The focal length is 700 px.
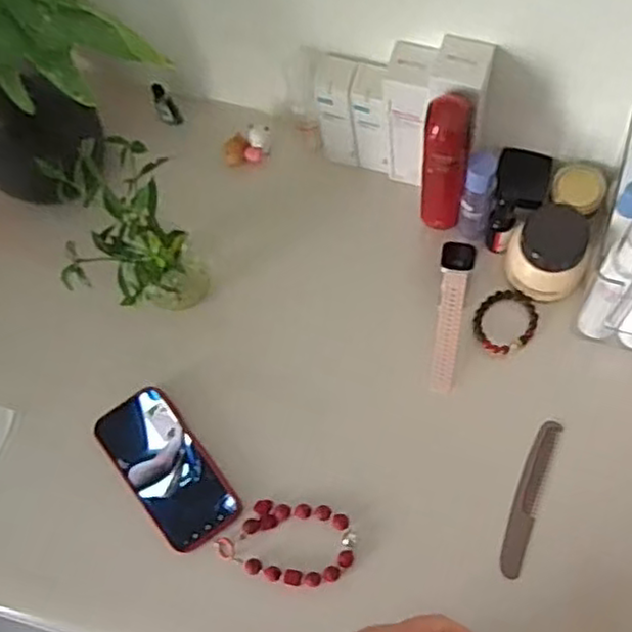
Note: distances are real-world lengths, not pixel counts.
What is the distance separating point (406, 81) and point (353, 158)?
0.460ft

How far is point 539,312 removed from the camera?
0.720 m

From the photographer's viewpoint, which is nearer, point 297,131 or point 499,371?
point 499,371

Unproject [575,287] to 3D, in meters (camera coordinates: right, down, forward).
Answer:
(0.272, -0.028, 0.717)

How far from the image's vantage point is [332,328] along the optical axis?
2.548 feet

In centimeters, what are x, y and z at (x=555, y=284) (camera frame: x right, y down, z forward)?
(25.1, -3.1, 71.7)

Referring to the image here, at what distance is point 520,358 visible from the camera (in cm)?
70.8

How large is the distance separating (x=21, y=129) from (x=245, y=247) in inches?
9.66

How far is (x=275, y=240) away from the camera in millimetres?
826

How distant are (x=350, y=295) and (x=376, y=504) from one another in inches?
9.20

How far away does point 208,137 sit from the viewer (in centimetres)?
83.9

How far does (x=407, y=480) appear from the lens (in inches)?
27.27

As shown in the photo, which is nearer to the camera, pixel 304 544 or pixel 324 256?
pixel 304 544

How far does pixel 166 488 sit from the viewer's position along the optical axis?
0.686 m

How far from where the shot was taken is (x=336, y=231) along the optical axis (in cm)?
80.5

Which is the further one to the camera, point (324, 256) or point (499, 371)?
point (324, 256)

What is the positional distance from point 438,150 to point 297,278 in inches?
8.89

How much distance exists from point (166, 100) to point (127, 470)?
41.5 cm

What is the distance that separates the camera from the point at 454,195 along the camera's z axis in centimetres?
71.5

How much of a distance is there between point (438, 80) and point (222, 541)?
468 mm

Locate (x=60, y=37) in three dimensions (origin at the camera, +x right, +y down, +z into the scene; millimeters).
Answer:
(-152, -164, 494)
